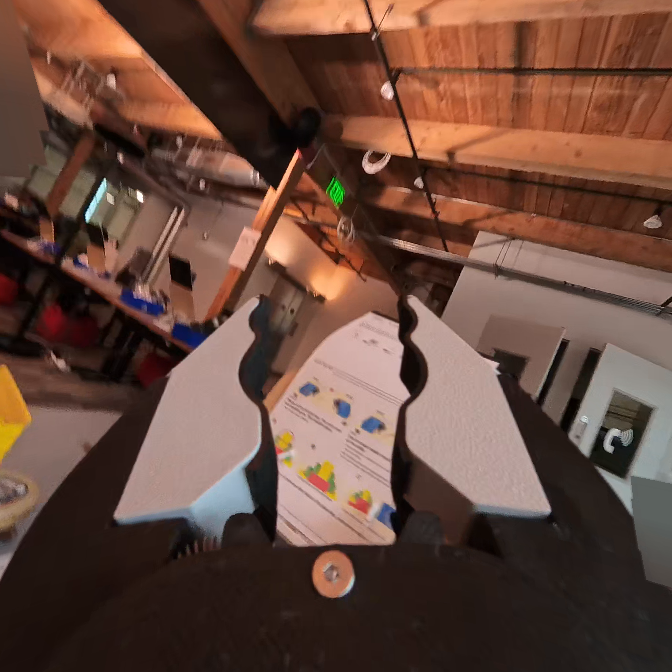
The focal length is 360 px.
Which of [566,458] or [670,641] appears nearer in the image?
[670,641]

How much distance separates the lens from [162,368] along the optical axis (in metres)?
3.424

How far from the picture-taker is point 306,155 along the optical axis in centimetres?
397.0

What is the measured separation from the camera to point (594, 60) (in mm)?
2196

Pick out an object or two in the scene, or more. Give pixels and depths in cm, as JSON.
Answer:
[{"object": "stand", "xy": [337, 444], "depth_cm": 55.5}]

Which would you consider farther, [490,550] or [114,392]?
[114,392]

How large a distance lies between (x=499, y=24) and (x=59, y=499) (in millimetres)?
3202

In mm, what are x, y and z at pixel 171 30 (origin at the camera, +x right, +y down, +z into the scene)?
(-1187, -2215, 2520)

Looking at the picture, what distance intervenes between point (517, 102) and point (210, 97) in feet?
8.128

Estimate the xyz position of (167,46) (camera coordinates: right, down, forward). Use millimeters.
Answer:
(-1225, -2115, 2543)

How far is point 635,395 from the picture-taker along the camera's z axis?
3.606 metres

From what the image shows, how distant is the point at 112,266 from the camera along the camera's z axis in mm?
3633

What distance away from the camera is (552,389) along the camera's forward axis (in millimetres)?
4091

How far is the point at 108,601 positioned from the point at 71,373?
3.646 meters

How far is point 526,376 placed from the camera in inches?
154.70

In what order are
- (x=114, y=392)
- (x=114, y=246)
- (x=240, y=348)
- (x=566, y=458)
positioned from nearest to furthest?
(x=566, y=458) < (x=240, y=348) < (x=114, y=392) < (x=114, y=246)

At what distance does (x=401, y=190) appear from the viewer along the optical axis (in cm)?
478.1

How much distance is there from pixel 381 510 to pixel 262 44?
12.722ft
